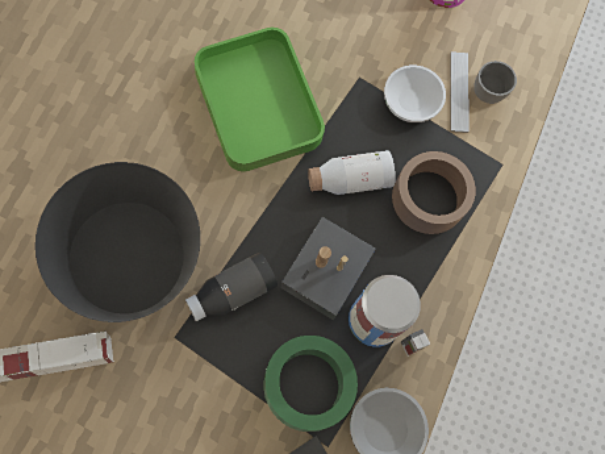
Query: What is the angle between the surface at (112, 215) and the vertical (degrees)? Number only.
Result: 90
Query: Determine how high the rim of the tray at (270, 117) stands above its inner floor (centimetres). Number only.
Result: 2.7
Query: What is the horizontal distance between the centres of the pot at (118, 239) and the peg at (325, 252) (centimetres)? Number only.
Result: 24.9
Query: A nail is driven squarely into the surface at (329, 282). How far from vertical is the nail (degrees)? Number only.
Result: 0
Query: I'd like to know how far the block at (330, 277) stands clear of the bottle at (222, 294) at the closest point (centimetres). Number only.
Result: 0.5
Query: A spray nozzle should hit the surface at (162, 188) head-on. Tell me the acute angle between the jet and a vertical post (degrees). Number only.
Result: 75
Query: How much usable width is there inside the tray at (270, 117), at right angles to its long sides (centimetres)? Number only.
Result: 12.9
